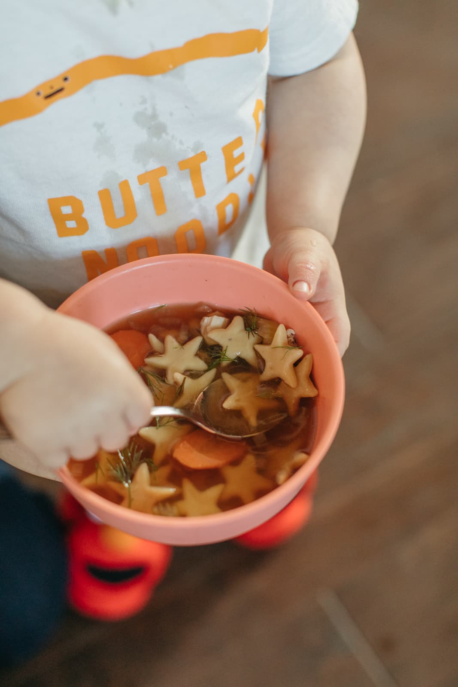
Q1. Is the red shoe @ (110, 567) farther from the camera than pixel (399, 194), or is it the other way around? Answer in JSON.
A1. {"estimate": "pixel (399, 194)"}

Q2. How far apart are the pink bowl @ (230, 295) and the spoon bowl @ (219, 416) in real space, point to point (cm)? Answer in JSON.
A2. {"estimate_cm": 6.1}

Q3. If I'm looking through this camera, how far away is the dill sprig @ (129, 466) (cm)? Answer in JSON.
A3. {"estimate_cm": 42.3}

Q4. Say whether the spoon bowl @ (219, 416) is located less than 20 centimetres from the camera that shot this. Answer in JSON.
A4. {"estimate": false}

